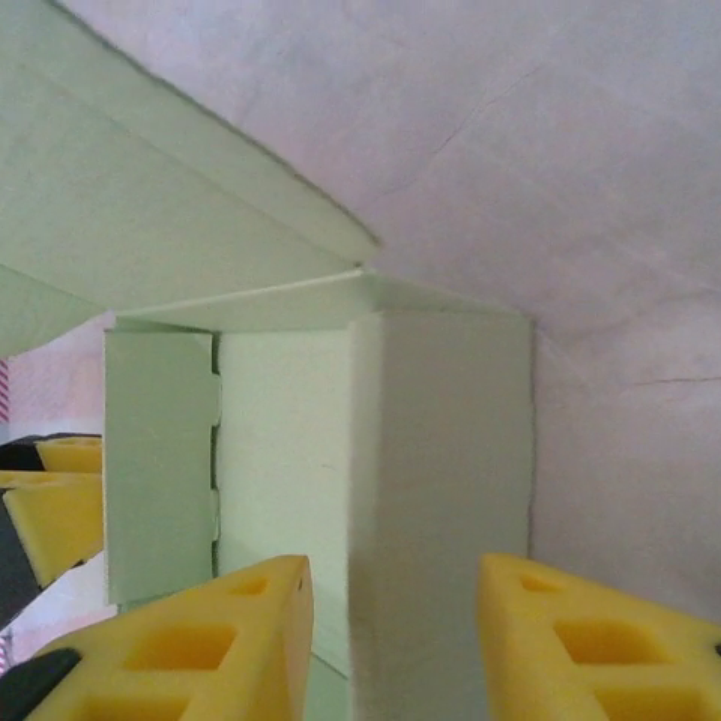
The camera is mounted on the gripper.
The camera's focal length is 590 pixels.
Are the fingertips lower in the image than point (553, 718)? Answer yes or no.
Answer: No.
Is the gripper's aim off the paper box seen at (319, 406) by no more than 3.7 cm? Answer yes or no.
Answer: Yes.
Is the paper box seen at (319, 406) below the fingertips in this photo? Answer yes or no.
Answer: No.
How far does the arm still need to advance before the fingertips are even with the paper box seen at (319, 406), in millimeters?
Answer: Around 82 mm to go.
